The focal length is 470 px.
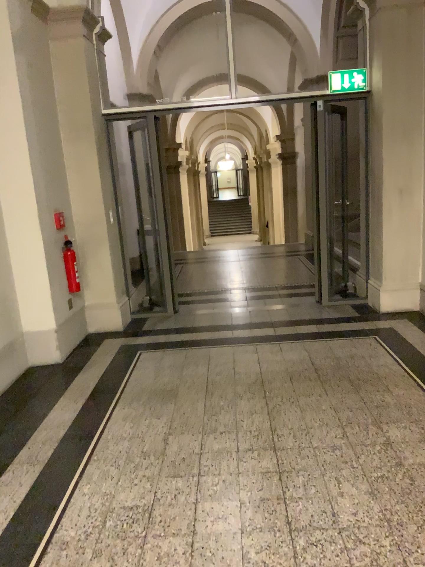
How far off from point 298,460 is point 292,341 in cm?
179

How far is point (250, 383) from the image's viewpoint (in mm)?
3348

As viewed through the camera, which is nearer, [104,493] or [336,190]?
[104,493]

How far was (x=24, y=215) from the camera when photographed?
3.76m

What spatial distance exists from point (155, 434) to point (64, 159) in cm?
281

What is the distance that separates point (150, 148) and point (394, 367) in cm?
315

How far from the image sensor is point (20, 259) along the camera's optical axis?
12.5 feet

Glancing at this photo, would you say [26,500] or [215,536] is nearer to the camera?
[215,536]

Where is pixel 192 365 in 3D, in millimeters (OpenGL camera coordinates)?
(-150, -700, -3756)

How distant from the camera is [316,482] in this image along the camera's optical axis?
7.25 ft

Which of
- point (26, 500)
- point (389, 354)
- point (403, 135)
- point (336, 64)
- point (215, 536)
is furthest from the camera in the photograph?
point (336, 64)

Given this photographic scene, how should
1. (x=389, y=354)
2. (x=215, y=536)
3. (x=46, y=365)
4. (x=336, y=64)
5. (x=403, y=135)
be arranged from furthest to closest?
(x=336, y=64)
(x=403, y=135)
(x=46, y=365)
(x=389, y=354)
(x=215, y=536)

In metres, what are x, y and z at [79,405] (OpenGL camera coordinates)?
(-0.90, -0.87, -3.21)

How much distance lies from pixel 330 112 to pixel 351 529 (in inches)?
154

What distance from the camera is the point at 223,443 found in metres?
2.61

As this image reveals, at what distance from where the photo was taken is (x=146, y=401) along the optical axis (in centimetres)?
319

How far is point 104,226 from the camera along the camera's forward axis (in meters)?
4.67

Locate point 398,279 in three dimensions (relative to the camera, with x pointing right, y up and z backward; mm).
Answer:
(1819, -18, -4605)

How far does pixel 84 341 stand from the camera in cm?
462

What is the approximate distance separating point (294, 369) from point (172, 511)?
166cm

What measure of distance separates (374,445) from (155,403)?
4.60ft

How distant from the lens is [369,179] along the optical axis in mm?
4668

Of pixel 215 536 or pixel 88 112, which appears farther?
pixel 88 112
